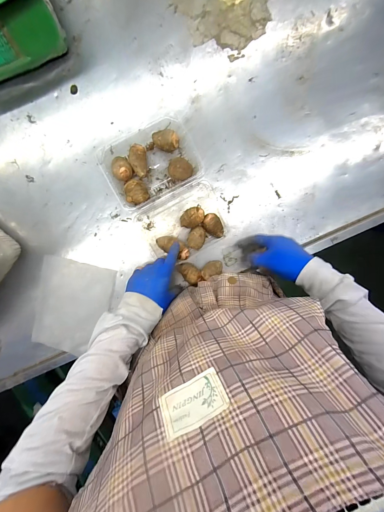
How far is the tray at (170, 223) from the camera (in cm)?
48.3
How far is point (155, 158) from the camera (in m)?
0.442
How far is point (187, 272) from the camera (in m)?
0.483
